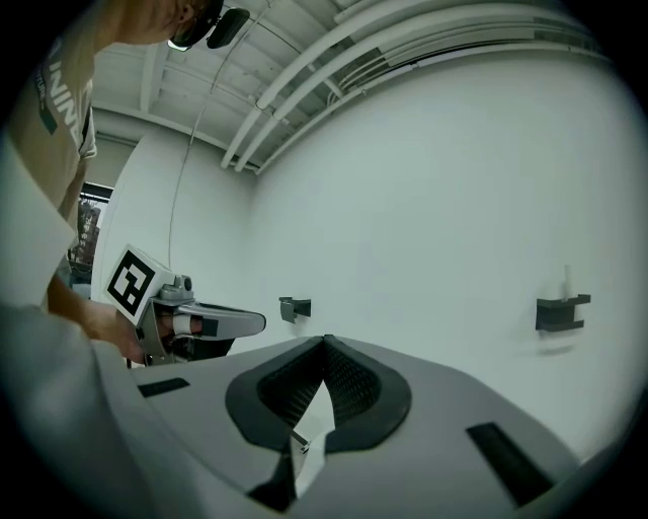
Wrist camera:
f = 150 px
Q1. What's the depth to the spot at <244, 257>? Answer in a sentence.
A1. Measured from the camera, the spot at <244, 257> is 61.6 inches away.

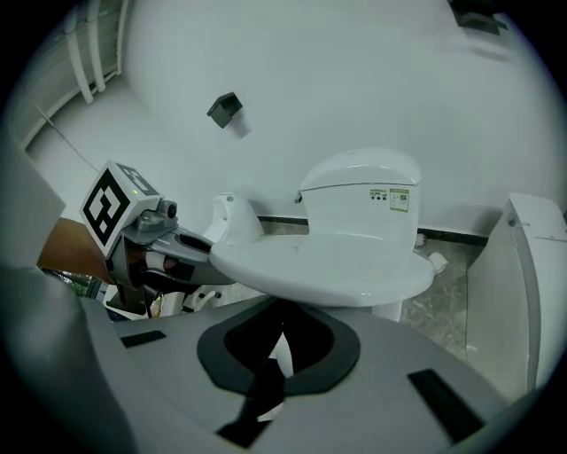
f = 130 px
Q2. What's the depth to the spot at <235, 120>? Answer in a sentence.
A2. Measured from the camera, the spot at <235, 120> is 25.5 inches away.

